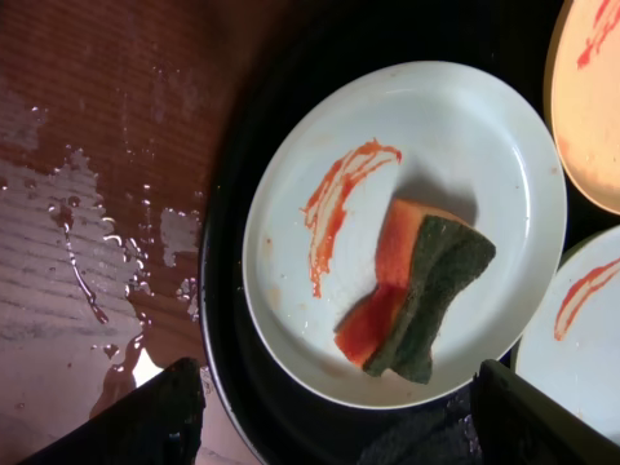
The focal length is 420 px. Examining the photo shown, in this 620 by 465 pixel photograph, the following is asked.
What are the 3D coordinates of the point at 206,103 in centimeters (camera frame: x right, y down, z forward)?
(-4.6, -5.7, 19.0)

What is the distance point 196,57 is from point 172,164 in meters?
0.048

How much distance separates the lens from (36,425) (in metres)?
0.208

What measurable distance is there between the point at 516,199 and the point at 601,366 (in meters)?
0.157

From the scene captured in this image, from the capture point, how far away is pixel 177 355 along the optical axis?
0.217 metres

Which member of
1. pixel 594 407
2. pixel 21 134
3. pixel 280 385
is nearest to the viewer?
pixel 21 134

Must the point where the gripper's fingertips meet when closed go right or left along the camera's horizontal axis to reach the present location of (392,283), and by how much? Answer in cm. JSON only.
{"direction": "right", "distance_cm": 3.7}

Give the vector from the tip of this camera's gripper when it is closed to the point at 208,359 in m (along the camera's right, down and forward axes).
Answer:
(-0.054, 0.027, 0.108)

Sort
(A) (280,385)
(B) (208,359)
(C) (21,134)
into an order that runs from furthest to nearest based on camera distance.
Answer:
(A) (280,385) → (B) (208,359) → (C) (21,134)

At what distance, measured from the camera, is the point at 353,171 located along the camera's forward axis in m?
0.212

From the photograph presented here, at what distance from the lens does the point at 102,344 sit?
20.6 centimetres

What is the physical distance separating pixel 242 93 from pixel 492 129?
0.439ft

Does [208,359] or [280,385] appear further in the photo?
[280,385]

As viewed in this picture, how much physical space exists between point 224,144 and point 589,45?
0.195 m

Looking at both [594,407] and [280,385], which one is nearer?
[280,385]

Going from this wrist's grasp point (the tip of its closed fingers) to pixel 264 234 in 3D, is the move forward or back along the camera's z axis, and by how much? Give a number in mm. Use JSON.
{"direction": "forward", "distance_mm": 113}

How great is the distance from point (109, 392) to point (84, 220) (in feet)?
0.286

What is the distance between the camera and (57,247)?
0.190 m

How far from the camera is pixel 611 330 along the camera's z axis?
284 mm

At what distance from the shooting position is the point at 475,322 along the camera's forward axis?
0.256 meters

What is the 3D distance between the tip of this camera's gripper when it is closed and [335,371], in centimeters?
14.7

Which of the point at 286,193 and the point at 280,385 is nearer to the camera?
the point at 286,193

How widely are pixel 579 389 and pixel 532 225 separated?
0.467 feet

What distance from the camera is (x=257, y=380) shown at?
224 millimetres

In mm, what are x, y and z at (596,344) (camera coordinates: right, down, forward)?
(204, 80, 284)

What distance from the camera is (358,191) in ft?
0.709

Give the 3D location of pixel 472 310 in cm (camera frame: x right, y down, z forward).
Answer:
(10.1, 4.9, 25.4)
